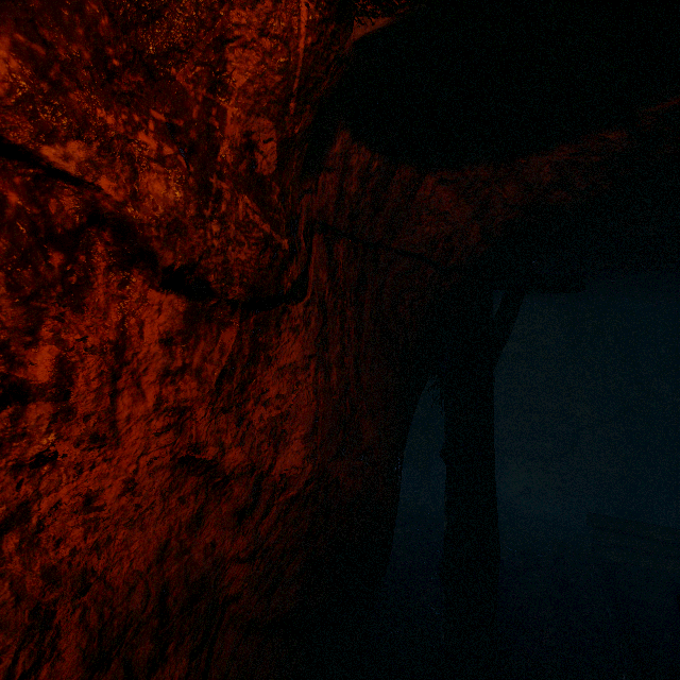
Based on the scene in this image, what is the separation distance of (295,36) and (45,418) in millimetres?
1346

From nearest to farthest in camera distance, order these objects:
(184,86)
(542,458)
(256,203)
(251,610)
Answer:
(184,86) → (256,203) → (251,610) → (542,458)

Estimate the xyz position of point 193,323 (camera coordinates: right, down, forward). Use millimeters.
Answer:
(-488, -55, 1137)

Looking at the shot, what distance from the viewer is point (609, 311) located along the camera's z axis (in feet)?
22.7

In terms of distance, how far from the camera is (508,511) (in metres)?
7.65

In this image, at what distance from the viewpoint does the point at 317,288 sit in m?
1.85

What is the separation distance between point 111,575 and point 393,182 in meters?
2.42

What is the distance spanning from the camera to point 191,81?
1062 mm

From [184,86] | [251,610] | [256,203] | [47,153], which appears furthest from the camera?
[251,610]

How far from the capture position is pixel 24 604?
2.69 ft

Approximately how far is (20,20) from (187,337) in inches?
33.6

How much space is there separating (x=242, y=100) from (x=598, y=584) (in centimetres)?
700

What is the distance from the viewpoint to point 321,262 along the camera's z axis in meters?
1.93

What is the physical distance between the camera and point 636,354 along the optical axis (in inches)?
277

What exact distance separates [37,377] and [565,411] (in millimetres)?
8766

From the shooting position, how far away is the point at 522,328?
7.83 m

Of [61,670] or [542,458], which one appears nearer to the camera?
[61,670]

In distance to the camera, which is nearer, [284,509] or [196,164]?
[196,164]

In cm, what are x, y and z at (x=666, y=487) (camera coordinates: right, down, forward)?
(641, 289, 667)

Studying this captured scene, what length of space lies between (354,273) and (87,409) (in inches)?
66.6

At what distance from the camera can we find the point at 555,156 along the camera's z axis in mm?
2242

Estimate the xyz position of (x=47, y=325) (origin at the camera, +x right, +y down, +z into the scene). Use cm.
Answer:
(-72, -4, 83)

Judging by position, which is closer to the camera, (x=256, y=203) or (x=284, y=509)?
(x=256, y=203)
